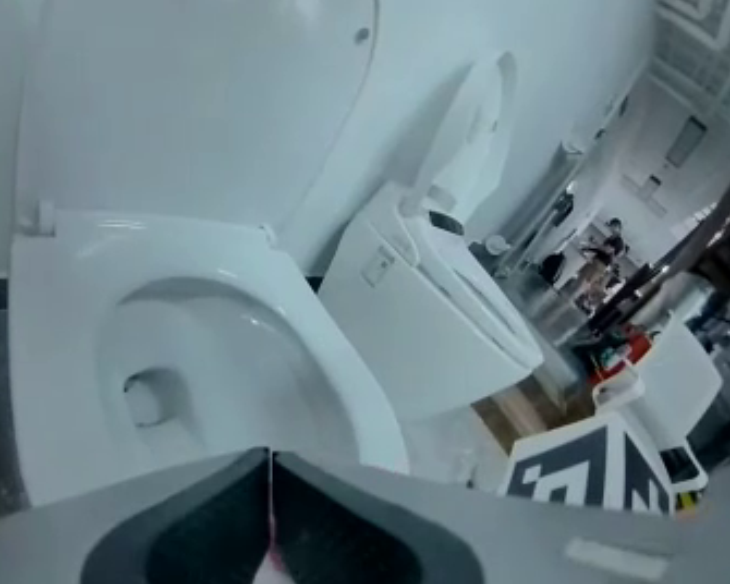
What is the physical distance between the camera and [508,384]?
0.895 meters

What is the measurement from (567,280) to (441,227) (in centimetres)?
494.2

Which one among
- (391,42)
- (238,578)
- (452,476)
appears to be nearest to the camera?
(238,578)

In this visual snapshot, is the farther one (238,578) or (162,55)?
(162,55)

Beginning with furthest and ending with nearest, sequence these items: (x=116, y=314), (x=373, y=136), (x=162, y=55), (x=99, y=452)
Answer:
(x=373, y=136), (x=116, y=314), (x=162, y=55), (x=99, y=452)

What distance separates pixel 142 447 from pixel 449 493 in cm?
42.6

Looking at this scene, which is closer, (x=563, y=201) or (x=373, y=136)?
(x=373, y=136)

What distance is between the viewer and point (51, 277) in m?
0.195

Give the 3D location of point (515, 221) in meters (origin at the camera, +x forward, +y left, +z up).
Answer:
(2.275, -1.039, 0.471)

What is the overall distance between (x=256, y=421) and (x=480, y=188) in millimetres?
1062

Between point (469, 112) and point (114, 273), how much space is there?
0.866m

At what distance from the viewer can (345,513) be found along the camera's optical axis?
0.229 ft

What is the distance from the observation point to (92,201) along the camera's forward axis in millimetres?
251

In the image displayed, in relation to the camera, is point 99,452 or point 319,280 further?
point 319,280

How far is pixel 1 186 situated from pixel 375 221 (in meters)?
0.875

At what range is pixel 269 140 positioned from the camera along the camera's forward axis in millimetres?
362

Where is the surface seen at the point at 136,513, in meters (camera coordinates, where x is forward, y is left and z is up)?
(0.051, 0.046, -0.049)

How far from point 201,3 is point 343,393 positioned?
16.59 inches

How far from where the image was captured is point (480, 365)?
857mm

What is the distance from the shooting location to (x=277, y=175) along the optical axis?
16.06 inches

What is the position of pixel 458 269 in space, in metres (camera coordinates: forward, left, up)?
(1.067, -0.295, 0.071)

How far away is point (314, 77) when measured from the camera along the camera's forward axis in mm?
345

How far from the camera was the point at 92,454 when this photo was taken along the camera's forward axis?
149mm
